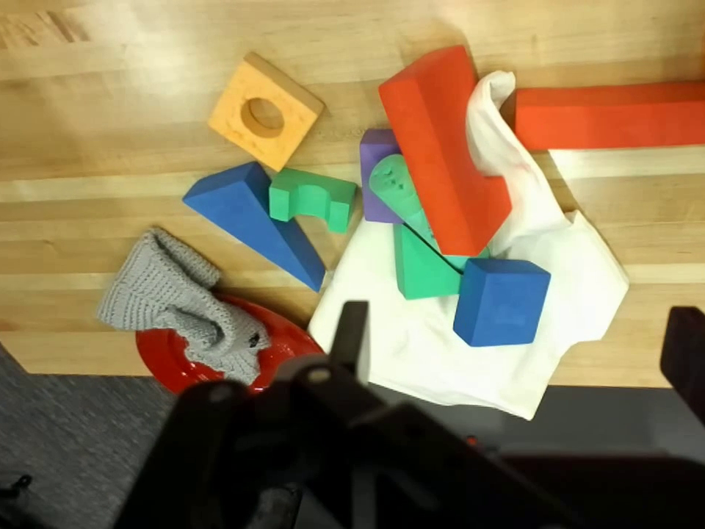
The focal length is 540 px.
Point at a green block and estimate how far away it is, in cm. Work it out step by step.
Location: (306, 193)
Endpoints: (269, 191), (352, 208)
Apparent size = sqrt((352 - 269)^2 + (208 - 191)^2) = 85 px
Real size ≈ 7.9 cm
Distance from the camera = focal length * real size / apparent size = 540 * 7.9 / 85 = 50.2 cm
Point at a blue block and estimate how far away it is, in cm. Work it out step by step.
Location: (502, 291)
Endpoints: (494, 345), (508, 260)
Apparent size = sqrt((508 - 494)^2 + (345 - 260)^2) = 86 px
Real size ≈ 8.2 cm
Distance from the camera = focal length * real size / apparent size = 540 * 8.2 / 86 = 51.5 cm
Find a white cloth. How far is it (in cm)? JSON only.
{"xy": [427, 364], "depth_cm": 60.6}
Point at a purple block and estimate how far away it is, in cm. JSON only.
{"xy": [378, 142], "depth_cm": 46.2}
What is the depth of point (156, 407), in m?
2.880
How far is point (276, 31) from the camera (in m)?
0.444
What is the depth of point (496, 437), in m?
2.674
